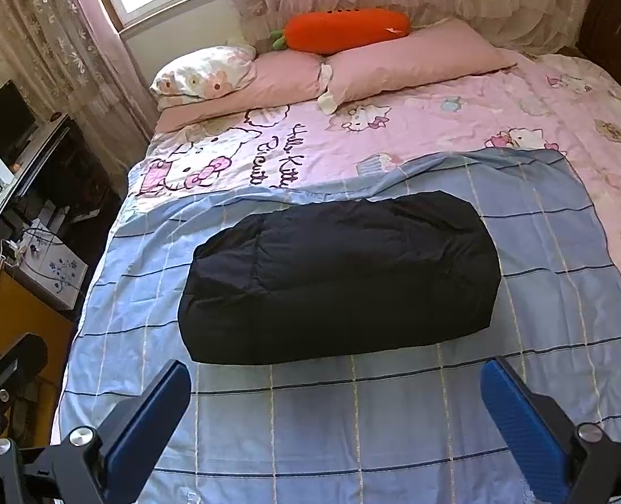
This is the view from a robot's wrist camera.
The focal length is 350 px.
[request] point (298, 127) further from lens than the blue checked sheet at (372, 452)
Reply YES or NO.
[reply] YES
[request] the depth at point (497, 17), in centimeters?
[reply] 105.5cm
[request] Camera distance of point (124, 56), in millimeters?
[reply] 1269mm
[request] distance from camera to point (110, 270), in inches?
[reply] 34.8in
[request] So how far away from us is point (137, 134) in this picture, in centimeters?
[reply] 155.3cm
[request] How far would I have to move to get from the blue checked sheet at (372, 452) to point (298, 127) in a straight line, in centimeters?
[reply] 92.2cm
